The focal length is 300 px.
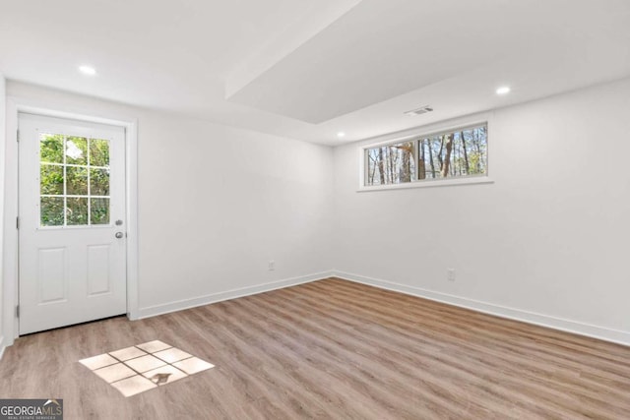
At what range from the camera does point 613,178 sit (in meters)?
2.83

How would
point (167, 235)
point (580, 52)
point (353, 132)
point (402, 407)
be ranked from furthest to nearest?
point (353, 132) > point (167, 235) > point (580, 52) > point (402, 407)

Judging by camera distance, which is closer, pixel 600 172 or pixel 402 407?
pixel 402 407

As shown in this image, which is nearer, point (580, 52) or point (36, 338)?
point (580, 52)

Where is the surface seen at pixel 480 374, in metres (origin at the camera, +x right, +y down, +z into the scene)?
(1.25, 1.24, 2.26)

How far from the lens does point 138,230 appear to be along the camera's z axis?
3480 millimetres

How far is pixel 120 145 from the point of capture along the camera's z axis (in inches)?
139

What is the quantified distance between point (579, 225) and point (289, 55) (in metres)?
3.22

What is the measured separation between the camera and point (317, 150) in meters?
5.41

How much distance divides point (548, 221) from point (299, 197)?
11.1 feet

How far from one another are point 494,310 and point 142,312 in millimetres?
4121

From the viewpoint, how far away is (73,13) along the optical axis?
1.88 m

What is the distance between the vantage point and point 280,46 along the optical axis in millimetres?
2156

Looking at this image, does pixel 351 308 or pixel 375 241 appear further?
pixel 375 241

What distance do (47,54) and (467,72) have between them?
11.2ft

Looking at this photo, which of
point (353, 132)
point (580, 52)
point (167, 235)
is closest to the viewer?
point (580, 52)

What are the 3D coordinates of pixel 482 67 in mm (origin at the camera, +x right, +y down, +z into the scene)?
(1423, -1210, 2545)

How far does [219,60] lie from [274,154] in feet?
7.60

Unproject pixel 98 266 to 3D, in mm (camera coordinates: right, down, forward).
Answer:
(-2416, 627, 3355)

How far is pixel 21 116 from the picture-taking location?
295 centimetres

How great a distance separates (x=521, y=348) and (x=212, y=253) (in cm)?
360

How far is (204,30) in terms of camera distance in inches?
82.3

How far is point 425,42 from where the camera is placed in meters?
1.93
